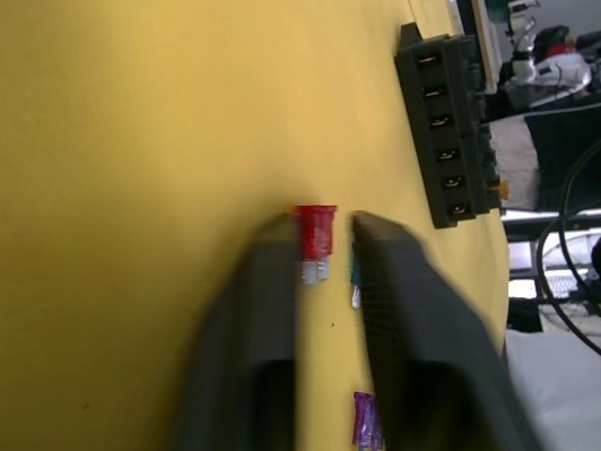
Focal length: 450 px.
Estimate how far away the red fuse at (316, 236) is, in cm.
10.5
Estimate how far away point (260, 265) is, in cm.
7.6
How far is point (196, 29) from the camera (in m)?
0.080
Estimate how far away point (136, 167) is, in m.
0.064
